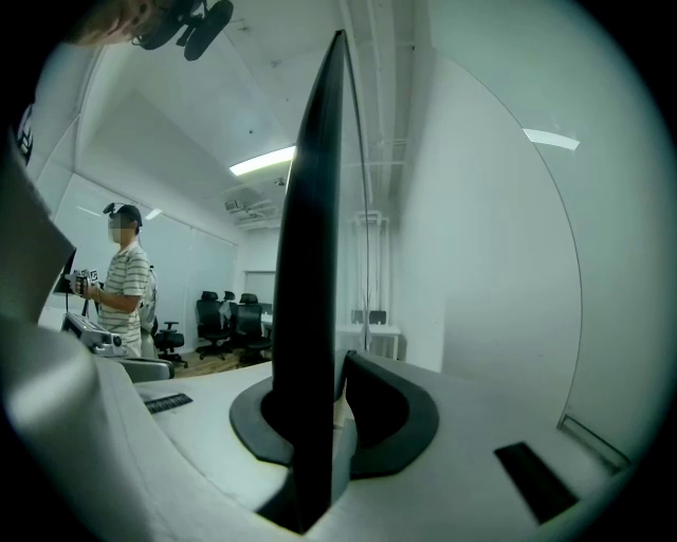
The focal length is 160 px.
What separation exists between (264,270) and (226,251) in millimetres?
1020

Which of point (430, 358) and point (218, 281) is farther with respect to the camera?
point (218, 281)

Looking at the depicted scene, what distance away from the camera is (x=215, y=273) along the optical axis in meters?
2.927

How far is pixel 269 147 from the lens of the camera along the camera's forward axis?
229.1cm

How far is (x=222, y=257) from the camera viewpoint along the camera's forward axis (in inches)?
123.47

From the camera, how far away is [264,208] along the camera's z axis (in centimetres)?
332.7

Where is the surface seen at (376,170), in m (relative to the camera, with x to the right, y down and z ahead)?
(0.670, -1.758, 2.552)

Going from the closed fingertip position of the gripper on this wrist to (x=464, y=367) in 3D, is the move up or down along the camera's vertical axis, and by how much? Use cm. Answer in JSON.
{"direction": "down", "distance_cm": 53.3}

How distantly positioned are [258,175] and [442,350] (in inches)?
160.76

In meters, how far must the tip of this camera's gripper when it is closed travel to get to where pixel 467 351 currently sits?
1.068

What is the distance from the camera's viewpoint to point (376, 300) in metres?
2.839

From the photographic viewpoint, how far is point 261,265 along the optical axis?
3594 millimetres

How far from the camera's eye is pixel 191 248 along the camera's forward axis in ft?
7.821

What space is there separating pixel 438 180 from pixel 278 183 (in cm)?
202.4

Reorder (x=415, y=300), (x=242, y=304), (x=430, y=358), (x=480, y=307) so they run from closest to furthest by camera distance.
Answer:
(x=480, y=307), (x=430, y=358), (x=415, y=300), (x=242, y=304)

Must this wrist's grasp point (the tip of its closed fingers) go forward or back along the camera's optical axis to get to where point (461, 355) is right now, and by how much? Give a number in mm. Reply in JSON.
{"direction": "forward", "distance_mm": 664}

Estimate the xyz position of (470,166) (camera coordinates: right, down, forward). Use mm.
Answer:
(741, -577, 652)

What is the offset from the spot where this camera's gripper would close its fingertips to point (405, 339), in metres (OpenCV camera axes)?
(1.032, 1.024, 2.108)

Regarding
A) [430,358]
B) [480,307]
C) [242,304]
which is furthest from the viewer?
[242,304]

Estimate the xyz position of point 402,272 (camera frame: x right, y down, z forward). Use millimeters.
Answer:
(1128, 64, 2694)

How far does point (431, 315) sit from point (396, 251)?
182.2 cm

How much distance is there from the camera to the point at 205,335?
215.1cm

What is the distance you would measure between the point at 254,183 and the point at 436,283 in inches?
115.86

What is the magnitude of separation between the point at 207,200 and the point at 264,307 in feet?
8.655

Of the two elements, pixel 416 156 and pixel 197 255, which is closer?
pixel 416 156

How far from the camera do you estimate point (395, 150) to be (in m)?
2.120

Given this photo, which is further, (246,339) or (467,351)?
(246,339)
